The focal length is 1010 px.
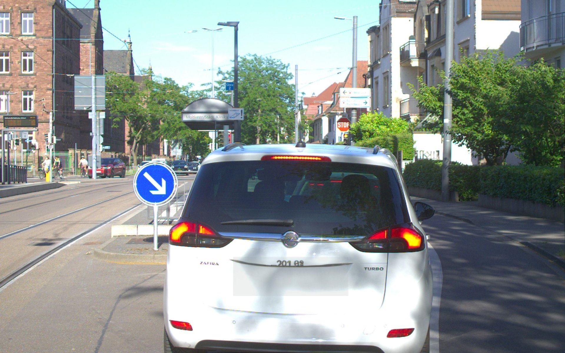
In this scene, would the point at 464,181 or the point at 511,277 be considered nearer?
the point at 511,277

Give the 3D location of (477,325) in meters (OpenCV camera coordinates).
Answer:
(1.88, 1.45, 9.63)

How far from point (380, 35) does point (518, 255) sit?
60088mm

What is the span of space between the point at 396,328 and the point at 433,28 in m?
59.2

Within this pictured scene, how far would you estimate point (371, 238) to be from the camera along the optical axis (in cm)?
631

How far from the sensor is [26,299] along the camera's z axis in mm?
10965

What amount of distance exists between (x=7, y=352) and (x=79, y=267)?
20.4ft

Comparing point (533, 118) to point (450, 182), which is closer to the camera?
point (533, 118)

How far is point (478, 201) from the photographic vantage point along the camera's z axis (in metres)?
33.5

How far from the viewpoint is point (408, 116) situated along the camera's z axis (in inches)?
2634

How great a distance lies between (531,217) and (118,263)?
13.9m

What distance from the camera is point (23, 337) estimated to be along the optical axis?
8.63m

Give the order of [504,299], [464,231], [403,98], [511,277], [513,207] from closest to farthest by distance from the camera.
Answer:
[504,299] → [511,277] → [464,231] → [513,207] → [403,98]

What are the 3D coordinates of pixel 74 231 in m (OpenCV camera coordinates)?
(-4.30, 1.22, 20.98)

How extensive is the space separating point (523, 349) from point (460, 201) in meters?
26.1

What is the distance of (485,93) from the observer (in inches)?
1182

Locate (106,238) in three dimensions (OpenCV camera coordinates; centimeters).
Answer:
(-329, 123, 1897)

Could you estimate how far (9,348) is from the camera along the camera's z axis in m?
8.09

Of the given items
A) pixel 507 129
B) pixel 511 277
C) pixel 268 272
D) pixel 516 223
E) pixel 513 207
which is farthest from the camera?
pixel 507 129

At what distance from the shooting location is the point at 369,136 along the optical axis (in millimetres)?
58995

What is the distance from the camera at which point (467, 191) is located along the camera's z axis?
34156 mm

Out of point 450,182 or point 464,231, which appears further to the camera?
point 450,182

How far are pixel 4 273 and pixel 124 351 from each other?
5982 millimetres
